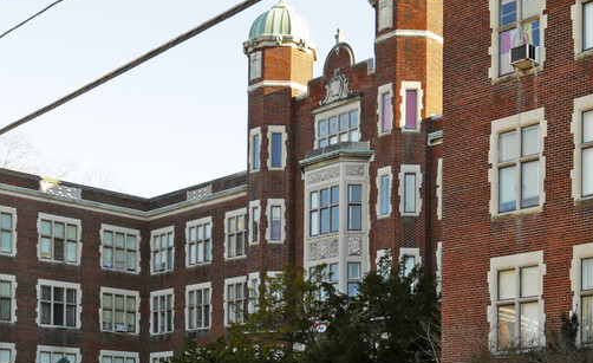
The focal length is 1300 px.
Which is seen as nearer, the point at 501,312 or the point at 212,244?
the point at 501,312

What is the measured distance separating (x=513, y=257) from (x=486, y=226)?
145 centimetres

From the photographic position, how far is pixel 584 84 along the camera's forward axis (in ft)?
101

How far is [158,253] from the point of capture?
70.4m

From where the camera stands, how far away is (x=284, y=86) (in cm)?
5837

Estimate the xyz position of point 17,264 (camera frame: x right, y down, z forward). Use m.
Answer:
(-13.37, 3.95, 65.53)

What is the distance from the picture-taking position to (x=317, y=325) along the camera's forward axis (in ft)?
134

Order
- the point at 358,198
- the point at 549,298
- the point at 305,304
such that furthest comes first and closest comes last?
the point at 358,198
the point at 305,304
the point at 549,298

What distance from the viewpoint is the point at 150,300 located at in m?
70.6

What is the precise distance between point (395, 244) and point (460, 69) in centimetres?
1561

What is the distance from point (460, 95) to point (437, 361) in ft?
24.2

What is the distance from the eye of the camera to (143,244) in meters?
71.3

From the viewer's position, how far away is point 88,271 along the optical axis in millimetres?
68750

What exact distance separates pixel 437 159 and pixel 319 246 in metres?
6.75

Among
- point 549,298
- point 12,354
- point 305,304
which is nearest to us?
point 549,298

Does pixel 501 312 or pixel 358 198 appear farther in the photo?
pixel 358 198

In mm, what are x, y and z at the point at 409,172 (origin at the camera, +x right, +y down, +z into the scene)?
(4324, -354, 49966)

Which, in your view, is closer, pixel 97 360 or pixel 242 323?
pixel 242 323

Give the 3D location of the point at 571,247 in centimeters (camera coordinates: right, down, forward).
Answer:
(650, 159, 3051)

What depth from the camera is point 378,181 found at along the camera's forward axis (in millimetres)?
51138

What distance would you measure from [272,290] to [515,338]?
12.3 metres

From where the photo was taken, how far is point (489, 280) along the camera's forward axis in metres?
32.8

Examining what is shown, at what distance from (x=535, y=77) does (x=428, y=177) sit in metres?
17.7
